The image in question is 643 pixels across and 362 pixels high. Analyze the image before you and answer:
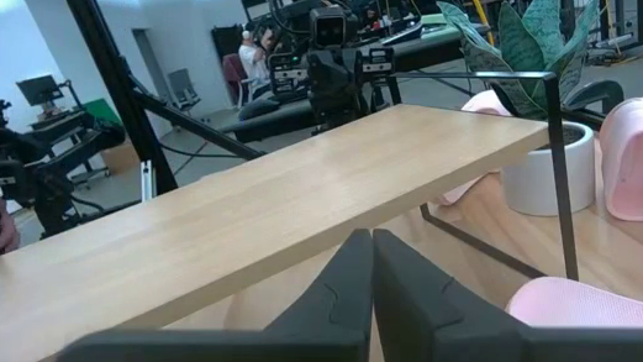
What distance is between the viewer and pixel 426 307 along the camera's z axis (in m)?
0.064

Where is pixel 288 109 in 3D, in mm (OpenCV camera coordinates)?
(-92, -200, 1122)

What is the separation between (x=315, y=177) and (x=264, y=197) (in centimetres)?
4.0

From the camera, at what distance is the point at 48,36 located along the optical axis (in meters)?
3.954

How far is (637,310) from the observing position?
0.848 feet

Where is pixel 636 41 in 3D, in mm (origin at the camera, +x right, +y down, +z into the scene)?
(3409, -1509, 4119)

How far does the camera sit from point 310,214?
24.4 centimetres

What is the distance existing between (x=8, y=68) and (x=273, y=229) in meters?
4.780

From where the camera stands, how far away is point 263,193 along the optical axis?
29.9 cm

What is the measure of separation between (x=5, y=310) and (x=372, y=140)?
276 mm

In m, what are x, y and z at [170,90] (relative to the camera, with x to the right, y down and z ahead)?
(-1.701, -1.023, 4.581)

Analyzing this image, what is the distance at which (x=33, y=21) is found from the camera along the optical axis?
3862 mm

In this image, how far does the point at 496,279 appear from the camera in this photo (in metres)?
0.352

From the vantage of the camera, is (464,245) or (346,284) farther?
(464,245)

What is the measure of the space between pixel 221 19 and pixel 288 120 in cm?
407.1

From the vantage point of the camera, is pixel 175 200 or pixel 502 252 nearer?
pixel 175 200

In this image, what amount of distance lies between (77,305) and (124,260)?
0.139 ft

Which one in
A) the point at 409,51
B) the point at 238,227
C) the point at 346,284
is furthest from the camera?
the point at 409,51

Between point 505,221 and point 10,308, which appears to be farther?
point 505,221

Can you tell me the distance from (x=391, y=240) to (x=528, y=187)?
0.383 meters

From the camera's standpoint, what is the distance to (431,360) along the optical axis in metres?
0.061

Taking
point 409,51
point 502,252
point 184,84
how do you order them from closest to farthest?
point 502,252
point 409,51
point 184,84

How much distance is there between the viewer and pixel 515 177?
42.9cm
